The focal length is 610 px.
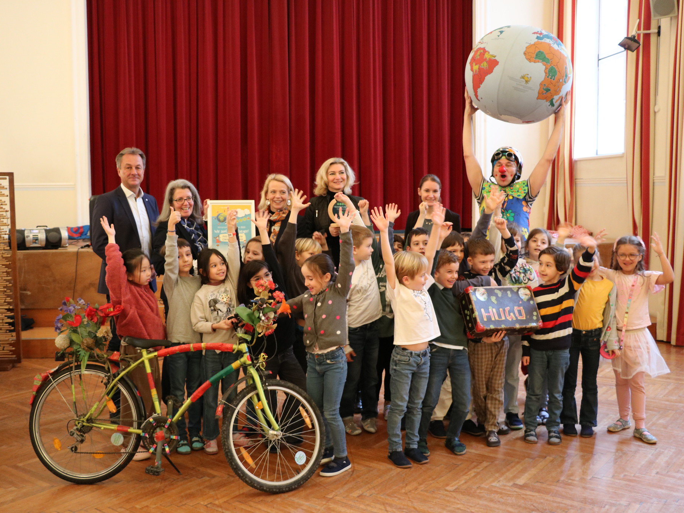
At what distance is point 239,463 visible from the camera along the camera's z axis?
257 cm

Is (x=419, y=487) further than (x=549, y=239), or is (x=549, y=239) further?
(x=549, y=239)

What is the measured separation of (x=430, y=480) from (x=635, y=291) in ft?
5.05

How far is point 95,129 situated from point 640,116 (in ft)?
17.9

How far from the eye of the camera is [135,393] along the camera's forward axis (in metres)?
2.68

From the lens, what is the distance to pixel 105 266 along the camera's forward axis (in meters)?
3.56

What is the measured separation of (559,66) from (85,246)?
4.29 m

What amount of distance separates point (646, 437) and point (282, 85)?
5129mm

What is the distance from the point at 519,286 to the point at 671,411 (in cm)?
133

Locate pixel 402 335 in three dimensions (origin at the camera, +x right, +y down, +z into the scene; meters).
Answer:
(0.28, 0.37, 2.89)

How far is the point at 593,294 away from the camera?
10.7ft

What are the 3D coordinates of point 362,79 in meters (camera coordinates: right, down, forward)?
(0.23, -2.01, 6.97)

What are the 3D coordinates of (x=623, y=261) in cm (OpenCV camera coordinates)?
(152, 3, 335)

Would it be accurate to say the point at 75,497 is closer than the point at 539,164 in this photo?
Yes

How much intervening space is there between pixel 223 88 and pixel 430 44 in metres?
2.41

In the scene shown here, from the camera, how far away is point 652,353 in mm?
3260

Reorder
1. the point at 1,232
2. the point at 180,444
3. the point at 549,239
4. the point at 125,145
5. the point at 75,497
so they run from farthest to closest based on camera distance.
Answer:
the point at 125,145
the point at 1,232
the point at 549,239
the point at 180,444
the point at 75,497

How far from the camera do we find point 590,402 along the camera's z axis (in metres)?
3.27

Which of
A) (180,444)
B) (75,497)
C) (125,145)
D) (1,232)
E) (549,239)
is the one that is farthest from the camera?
(125,145)

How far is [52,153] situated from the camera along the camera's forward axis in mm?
6310

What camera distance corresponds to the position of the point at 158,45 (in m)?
6.57

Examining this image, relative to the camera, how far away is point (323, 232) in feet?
12.1

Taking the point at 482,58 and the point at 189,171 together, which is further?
the point at 189,171
